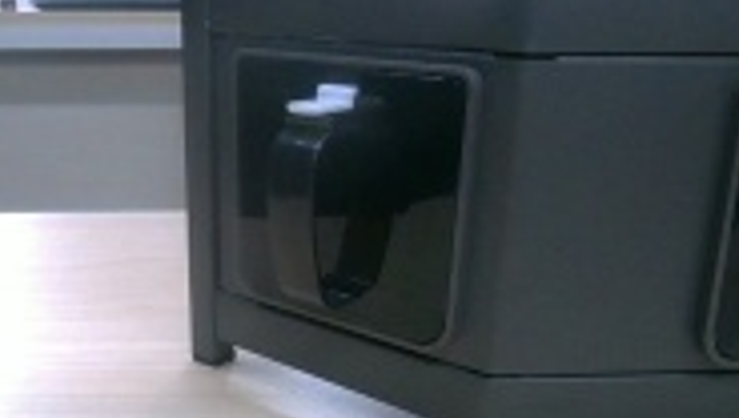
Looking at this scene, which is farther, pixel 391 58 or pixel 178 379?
pixel 178 379

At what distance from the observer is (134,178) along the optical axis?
5.327ft

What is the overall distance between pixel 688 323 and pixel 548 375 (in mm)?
34

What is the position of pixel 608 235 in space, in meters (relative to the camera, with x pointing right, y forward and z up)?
(0.050, 0.196, -0.006)

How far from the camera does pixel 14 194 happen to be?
1.571 meters

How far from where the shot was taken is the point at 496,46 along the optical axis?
183 mm

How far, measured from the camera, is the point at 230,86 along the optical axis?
0.729ft

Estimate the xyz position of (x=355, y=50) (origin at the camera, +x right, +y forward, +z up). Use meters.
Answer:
(-0.004, 0.201, 0.035)

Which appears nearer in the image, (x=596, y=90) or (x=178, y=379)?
(x=596, y=90)

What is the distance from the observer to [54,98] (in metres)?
1.555

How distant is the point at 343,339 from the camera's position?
0.218m

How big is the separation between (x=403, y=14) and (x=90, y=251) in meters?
0.219

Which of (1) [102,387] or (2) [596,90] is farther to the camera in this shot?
(1) [102,387]

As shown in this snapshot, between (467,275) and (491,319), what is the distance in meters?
0.011

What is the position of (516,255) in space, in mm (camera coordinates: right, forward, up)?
(30, 191, -10)

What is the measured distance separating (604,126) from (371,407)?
93 millimetres

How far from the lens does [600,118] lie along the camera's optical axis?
0.617ft

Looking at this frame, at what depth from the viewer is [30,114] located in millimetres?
1549

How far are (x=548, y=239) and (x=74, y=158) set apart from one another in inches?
59.80

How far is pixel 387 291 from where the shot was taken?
206 mm

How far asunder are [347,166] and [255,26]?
1.84 inches
